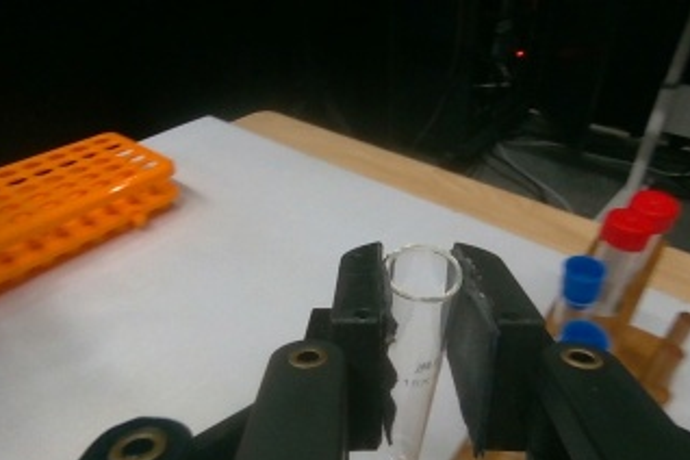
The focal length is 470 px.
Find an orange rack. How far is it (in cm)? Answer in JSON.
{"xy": [18, 218], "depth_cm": 37.5}
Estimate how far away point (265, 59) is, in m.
1.516
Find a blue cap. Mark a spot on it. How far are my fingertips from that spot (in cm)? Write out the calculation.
Where the fingertips would meet: at (407, 287), depth ≈ 11.2 cm
Blue cap: at (582, 267), depth ≈ 19.2 cm
Ahead = object depth − fingertip depth = 19.2 − 11.2 = 8.0 cm
Right of the fingertips ≈ 7.8 cm
Down from the fingertips ≈ -0.3 cm
Total distance = √(ahead² + right² + down²) = √(8.0² + 7.8² + (-0.3)²) = 11.2 cm
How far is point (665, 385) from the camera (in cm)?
23.0
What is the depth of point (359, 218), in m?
0.450
